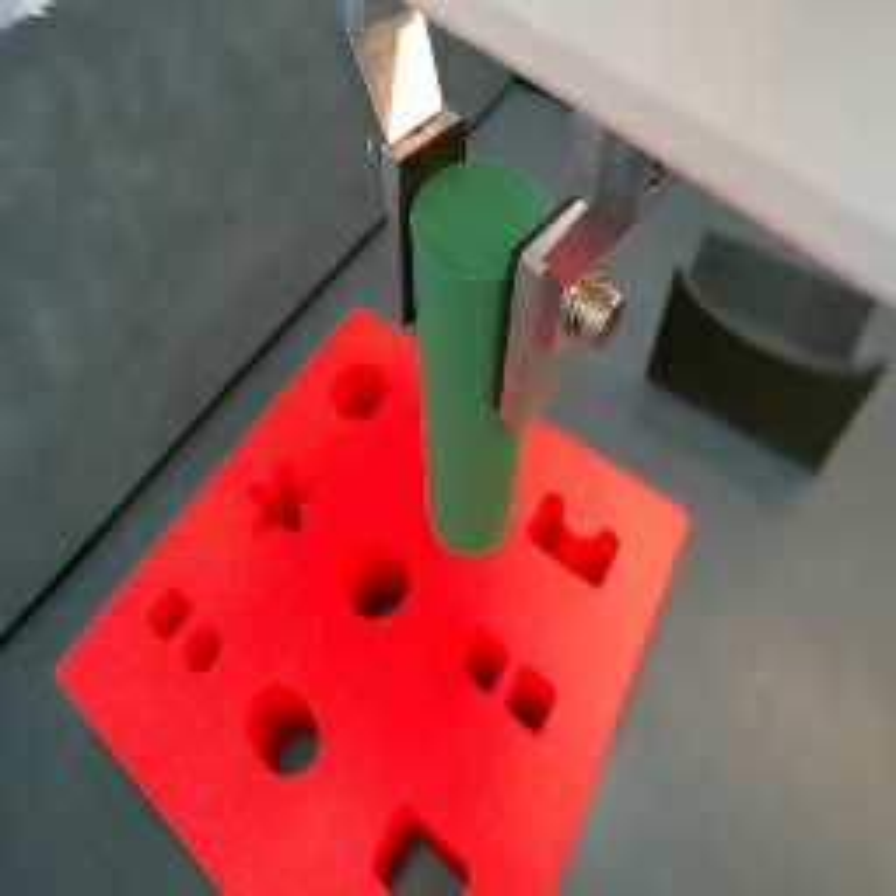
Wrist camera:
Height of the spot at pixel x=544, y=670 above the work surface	2.0 in.
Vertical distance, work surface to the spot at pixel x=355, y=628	2.0 in.
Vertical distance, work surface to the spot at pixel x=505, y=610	2.0 in.
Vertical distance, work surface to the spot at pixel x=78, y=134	4.7 in.
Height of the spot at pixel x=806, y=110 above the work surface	10.5 in.
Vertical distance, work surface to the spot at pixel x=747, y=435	0.0 in.
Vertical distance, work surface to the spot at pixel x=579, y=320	8.7 in.
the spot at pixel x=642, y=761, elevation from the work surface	0.0 in.
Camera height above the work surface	11.8 in.
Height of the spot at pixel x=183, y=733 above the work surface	2.0 in.
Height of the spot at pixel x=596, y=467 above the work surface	2.0 in.
